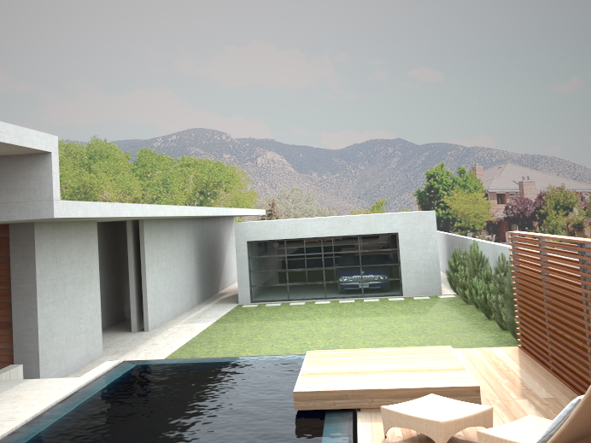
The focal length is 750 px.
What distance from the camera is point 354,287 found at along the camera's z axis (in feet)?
85.0

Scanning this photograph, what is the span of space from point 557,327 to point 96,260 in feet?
33.3

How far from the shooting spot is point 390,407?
747cm

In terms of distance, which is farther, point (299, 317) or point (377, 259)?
point (377, 259)

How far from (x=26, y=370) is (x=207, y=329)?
725 cm

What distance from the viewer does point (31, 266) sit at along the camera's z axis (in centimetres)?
1319

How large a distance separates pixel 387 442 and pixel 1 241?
8.88m

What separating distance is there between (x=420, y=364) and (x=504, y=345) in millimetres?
6434

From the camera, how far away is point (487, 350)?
1168cm

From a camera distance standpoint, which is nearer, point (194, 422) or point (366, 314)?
point (194, 422)

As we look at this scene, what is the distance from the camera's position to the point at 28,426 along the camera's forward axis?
28.1 ft

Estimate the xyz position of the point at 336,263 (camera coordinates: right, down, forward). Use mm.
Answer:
(1357, 1400, 25927)

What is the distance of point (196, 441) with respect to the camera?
7.67 meters

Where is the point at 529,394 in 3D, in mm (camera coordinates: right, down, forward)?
(2632, 1940, 8895)

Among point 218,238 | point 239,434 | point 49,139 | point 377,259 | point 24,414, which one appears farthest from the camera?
point 218,238

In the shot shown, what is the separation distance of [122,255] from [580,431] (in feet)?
60.6

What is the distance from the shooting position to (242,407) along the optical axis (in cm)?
895

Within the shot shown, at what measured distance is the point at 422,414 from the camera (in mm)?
7220

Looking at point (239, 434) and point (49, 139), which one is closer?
point (239, 434)

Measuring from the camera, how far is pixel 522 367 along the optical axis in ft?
34.0

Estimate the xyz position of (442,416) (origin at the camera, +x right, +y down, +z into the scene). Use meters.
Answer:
(1.32, 1.76, 7.09)

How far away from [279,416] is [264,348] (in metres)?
8.13

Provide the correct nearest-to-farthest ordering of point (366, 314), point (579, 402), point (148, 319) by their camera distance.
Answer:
point (579, 402) → point (148, 319) → point (366, 314)
